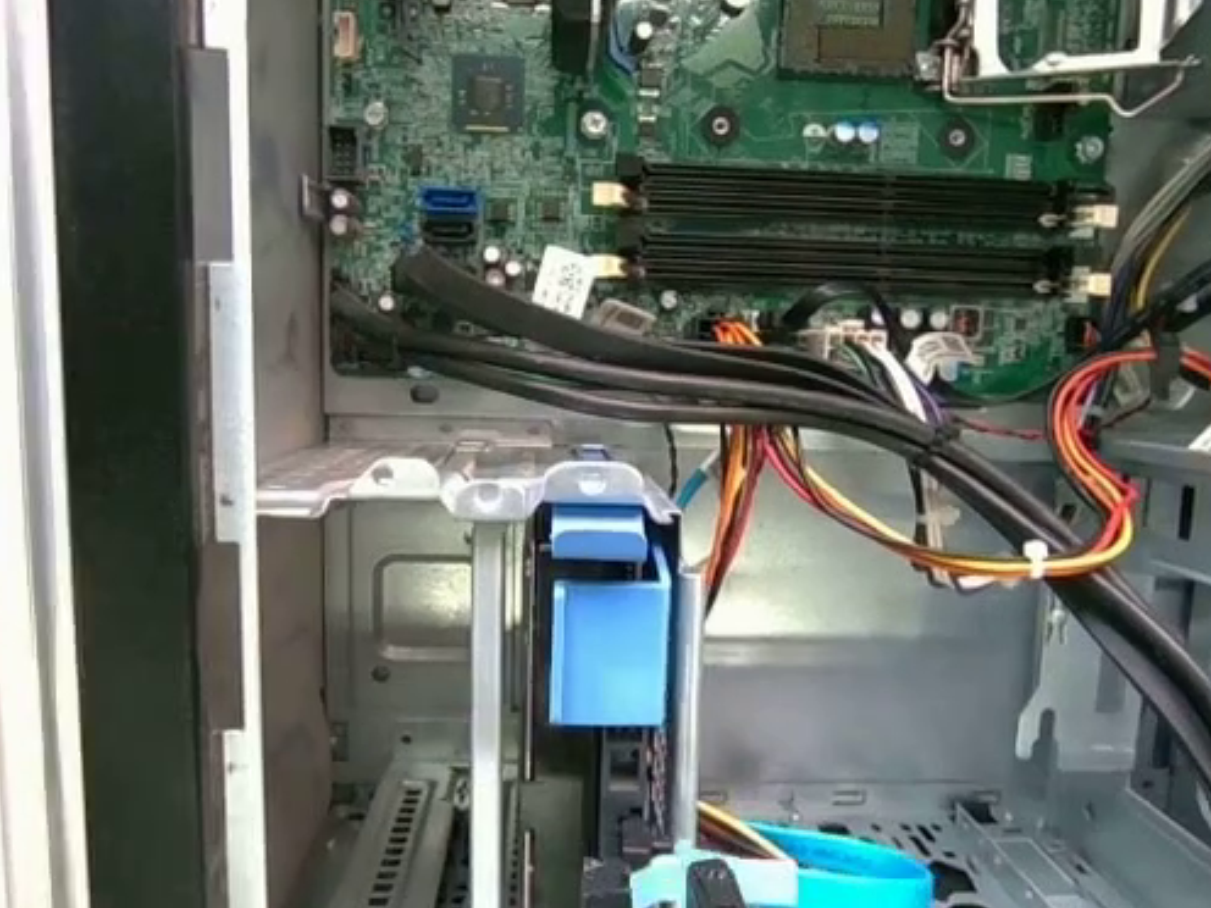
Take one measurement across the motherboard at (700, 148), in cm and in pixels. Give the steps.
Physical span ≈ 24.2 cm
Opposite edges: (328, 148), (1107, 148)
Span in pixels = 1107 - 328 = 779 px
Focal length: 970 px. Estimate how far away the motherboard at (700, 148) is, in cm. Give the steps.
Distance from the camera = focal length × physical span / span in pixels = 970 × 24.2 / 779 = 30.1 cm
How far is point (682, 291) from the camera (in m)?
0.300
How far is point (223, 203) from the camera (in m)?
0.149
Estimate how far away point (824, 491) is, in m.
0.250
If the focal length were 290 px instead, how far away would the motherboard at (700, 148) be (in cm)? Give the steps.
Distance from the camera = focal length × physical span / span in pixels = 290 × 24.2 / 779 = 9.0 cm
